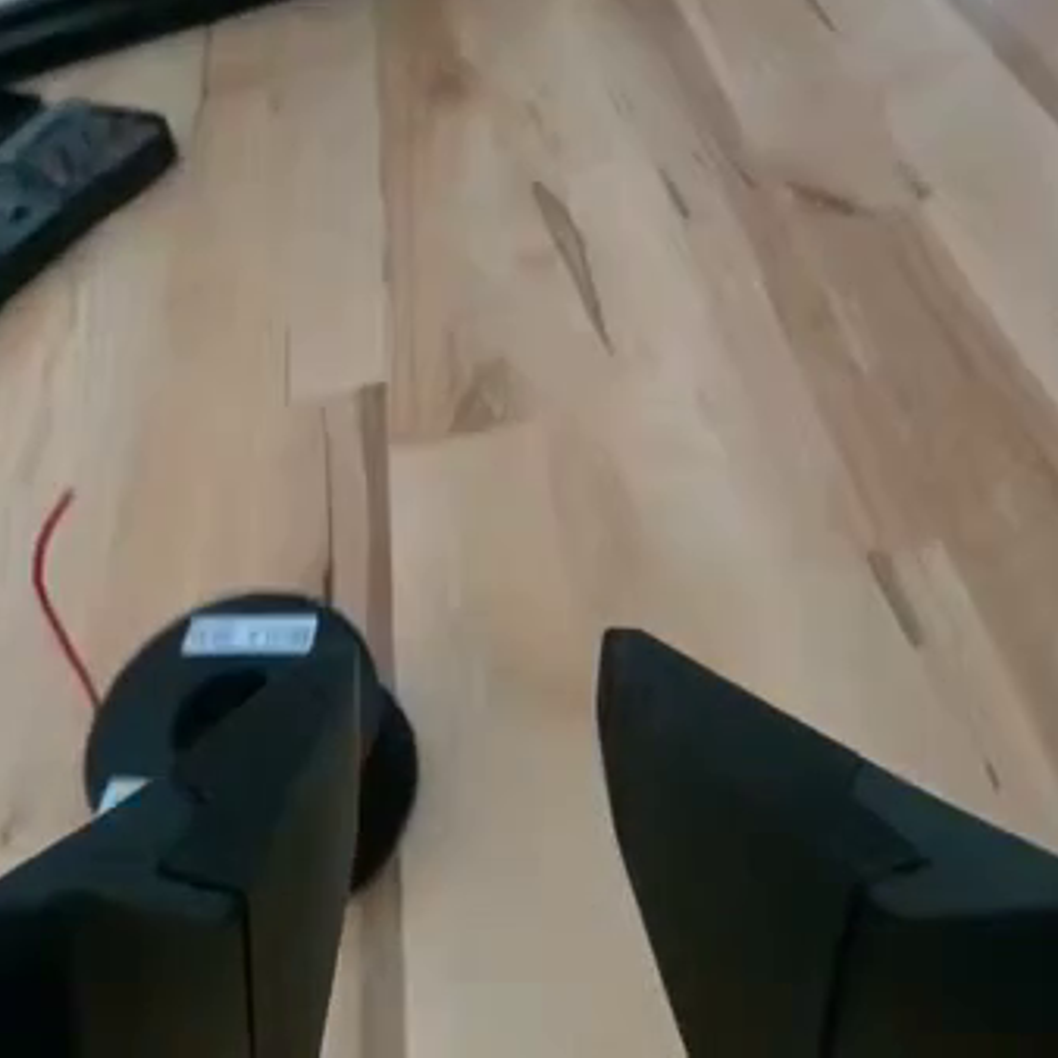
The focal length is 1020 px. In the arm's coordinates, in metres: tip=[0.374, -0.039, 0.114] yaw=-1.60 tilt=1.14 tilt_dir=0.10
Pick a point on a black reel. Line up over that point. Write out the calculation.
Black reel: pixel (151, 702)
Going straight down, the gripper lands at: (625, 1030)
Offset right in the image ≈ -0.091 m
Offset up in the image ≈ 0.064 m
Image right, in the arm's axes = (cos(yaw), sin(yaw)) = (cos(-1.60), sin(-1.60)) = (-0.029, -1.000)
Image up, in the arm's axes = (-sin(yaw), cos(yaw)) = (1.000, -0.029)
Move = offset right × image right + offset up × image up = -0.091 × (-0.029, -1.000) + 0.064 × (1.000, -0.029) = (0.067, 0.089) m
Target = tip + move = (0.374, -0.039) + (0.067, 0.089) = (0.441, 0.050) m
Distance to move = √(0.067² + 0.089²) = 0.111 m
Lined up before moving (within 0.02 m)? 0.111 ≥ 0.02, so no
